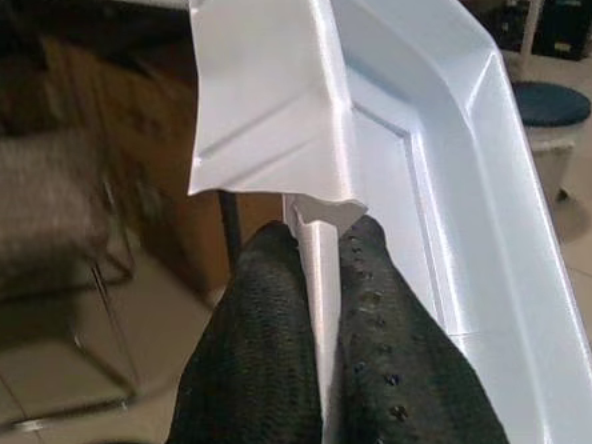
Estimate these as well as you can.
Q1. Distance of the tray located at (415, 151) from the lens? Use a full sentence.
A1. The camera sees the tray located at (415, 151) at a depth of 19.6 centimetres.

Q2. Estimate the true distance between the surface at (315, 35) and the surface at (454, 238). Use a full sentence.
A2. Going straight from the surface at (315, 35) to the surface at (454, 238) covers 13.4 centimetres.

Q3. Judging from the image, how far is the tray located at (415, 151) from the surface at (464, 374)? Use a full sentence.
A3. Measured in 3D, the distance from the tray located at (415, 151) to the surface at (464, 374) is 14.1 centimetres.

Q4. The surface at (315, 35) — depth? Use a full sentence.
A4. Measured from the camera, the surface at (315, 35) is 9.9 centimetres away.

Q5. Order the surface at (347, 323) and the surface at (454, 238) by distance to the camera: which is closest? Use a full sentence.
A5. Of the surface at (347, 323) and the surface at (454, 238), the camera is closer to the surface at (347, 323).

